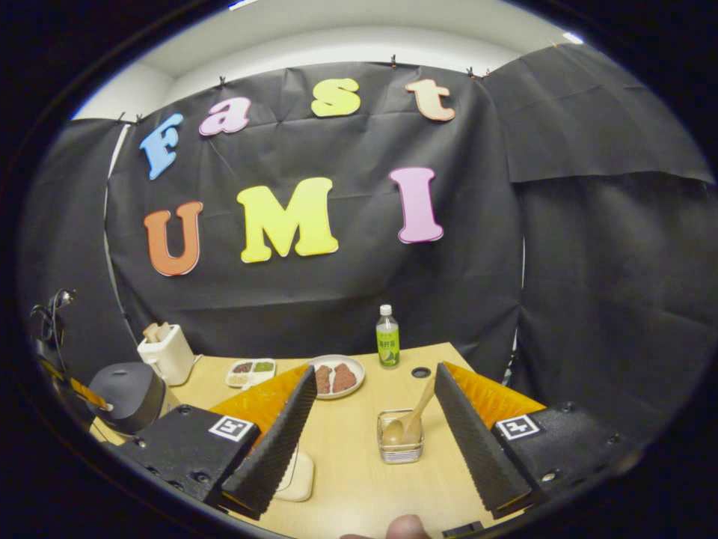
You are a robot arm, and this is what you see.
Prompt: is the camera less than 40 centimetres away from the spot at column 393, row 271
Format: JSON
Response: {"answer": false}

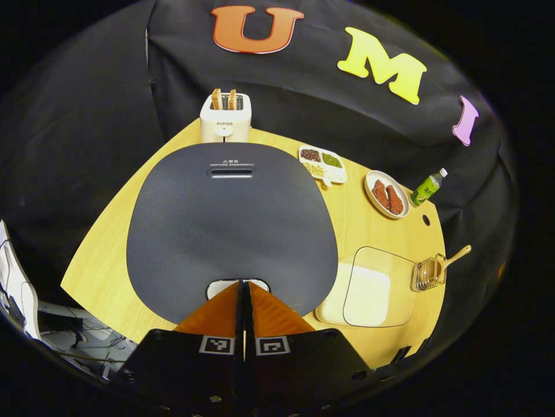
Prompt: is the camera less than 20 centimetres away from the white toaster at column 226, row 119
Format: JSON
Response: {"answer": false}

